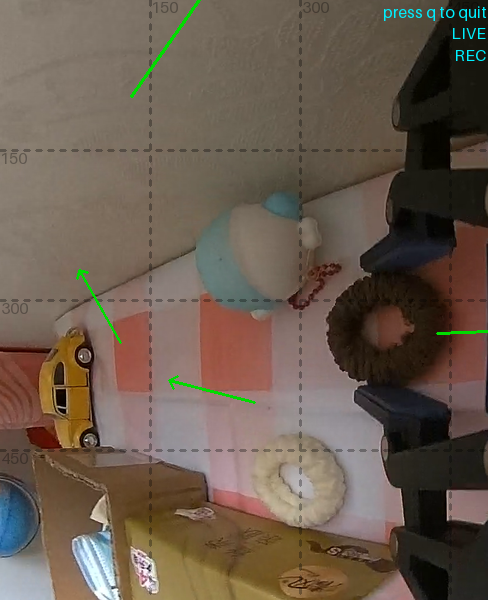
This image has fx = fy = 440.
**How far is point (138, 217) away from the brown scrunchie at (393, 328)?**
13.8 centimeters

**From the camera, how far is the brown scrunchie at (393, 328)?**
14.4 centimeters

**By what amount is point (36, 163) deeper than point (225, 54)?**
4.8 centimeters

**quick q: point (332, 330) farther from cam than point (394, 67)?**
Yes

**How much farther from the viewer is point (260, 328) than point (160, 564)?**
5.0 centimeters

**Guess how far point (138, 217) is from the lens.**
21.8 centimeters

